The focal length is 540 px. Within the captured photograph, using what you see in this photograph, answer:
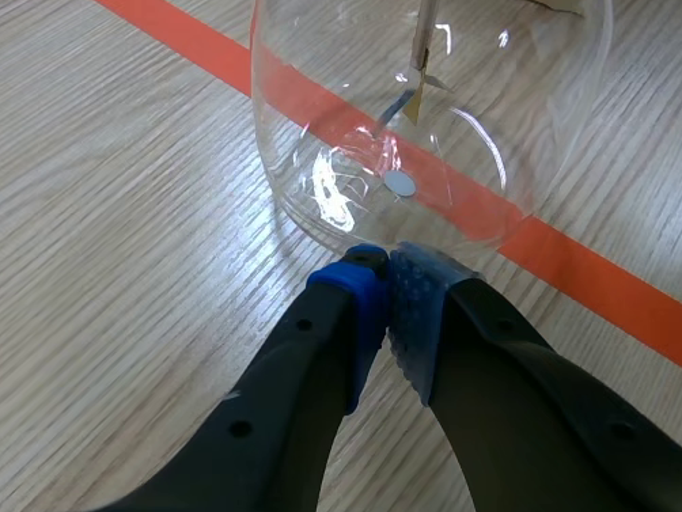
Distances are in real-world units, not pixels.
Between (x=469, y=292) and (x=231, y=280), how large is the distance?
0.091 meters

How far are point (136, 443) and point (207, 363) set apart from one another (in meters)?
0.028

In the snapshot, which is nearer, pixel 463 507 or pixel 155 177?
pixel 463 507

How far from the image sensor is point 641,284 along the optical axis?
0.168 meters

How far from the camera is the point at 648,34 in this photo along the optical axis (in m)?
0.227

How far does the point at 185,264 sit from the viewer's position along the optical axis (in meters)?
0.171

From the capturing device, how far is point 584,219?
180 millimetres

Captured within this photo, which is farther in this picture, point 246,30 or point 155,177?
point 246,30

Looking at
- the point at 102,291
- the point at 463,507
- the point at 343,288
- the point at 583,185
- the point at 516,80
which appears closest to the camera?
the point at 343,288

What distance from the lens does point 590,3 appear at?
228 millimetres

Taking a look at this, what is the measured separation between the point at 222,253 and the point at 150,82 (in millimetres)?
86

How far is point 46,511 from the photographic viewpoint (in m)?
0.137

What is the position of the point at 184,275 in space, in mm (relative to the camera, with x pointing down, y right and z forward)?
(6, -50, 170)

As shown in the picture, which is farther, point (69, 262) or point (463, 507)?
point (69, 262)

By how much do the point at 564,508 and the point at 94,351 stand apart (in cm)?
13.5

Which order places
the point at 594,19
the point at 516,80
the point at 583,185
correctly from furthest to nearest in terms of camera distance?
the point at 594,19 > the point at 516,80 > the point at 583,185

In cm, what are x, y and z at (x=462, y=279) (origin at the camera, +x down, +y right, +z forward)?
(0.4, 2.3, 10.3)

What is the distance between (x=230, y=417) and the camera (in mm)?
69

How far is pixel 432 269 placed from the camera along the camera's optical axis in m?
0.108

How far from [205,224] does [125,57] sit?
9.2 centimetres

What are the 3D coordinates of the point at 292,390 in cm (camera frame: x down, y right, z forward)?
(1.8, -0.7, 7.4)

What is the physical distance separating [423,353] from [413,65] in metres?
0.141

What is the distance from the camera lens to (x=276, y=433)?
65 mm
